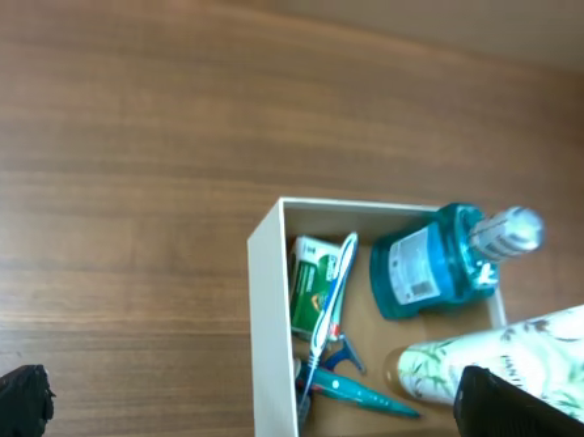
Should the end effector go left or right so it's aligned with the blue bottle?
right

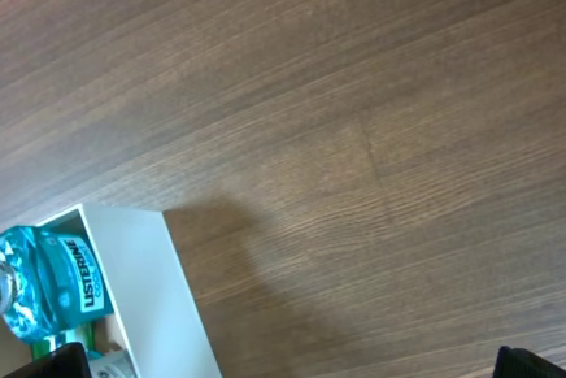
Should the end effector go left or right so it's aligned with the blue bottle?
left

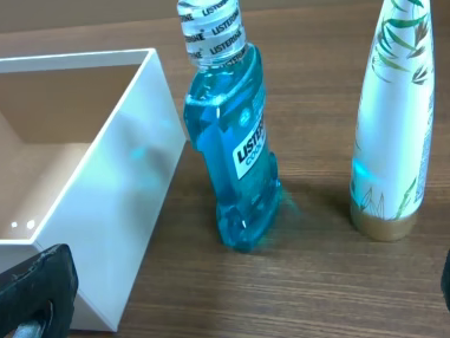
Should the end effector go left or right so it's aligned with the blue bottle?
left

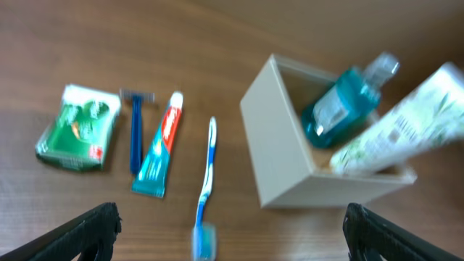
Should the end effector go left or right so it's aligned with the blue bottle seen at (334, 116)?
right

